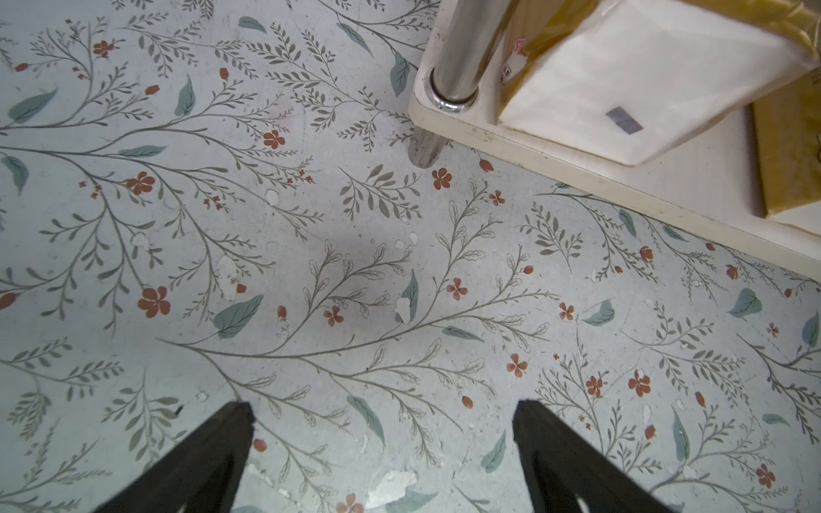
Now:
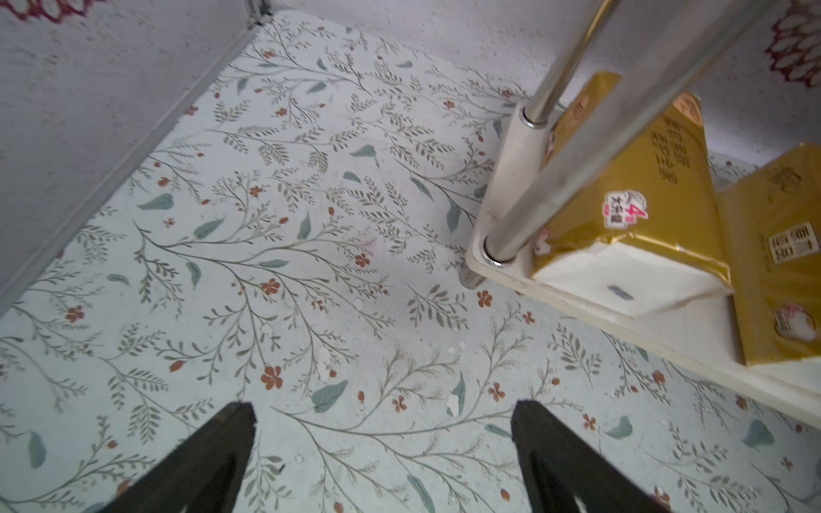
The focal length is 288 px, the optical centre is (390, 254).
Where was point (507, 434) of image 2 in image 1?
[470, 335]
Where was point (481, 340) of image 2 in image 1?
[438, 230]
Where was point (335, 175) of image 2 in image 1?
[226, 23]
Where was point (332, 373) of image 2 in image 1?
[241, 288]
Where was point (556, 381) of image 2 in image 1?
[529, 269]
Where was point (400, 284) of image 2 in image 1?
[330, 168]
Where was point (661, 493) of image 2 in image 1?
[641, 376]
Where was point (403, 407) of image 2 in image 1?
[339, 319]
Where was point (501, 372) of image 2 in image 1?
[463, 265]
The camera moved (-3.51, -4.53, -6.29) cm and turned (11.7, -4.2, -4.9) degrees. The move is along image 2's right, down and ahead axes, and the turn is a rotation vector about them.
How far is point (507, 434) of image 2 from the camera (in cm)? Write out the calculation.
Same point in image 1: (470, 335)
Lens distortion: small, but non-square pixels can throw off triangulation
Depth by eye ≈ 23.7 cm
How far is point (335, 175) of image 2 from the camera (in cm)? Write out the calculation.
Same point in image 1: (226, 23)
Lens distortion: small, but non-square pixels can throw off triangulation
Depth by eye ≈ 32.4 cm
